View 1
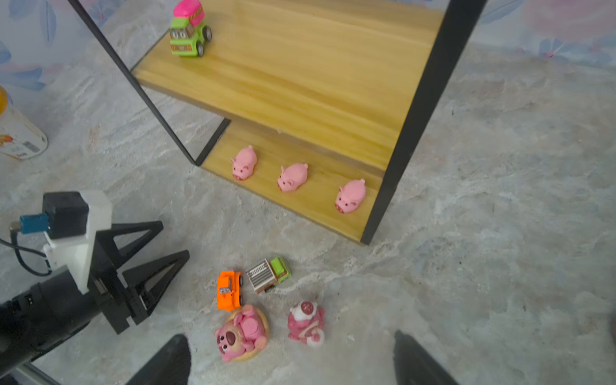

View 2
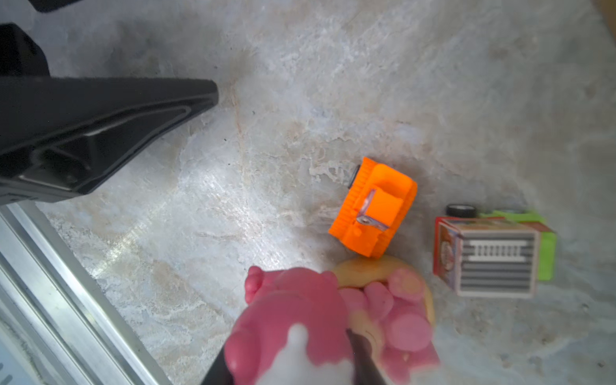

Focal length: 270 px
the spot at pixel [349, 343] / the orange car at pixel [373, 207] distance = 5 centimeters
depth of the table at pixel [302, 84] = 14 centimeters
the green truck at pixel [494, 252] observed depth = 11 centimeters
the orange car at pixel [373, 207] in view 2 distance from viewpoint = 11 centimeters
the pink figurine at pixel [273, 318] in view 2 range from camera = 7 centimeters
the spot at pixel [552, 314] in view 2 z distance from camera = 14 centimeters
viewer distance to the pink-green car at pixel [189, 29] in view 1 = 26 centimeters
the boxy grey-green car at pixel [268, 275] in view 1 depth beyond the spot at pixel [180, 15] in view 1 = 6 centimeters
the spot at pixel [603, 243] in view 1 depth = 36 centimeters
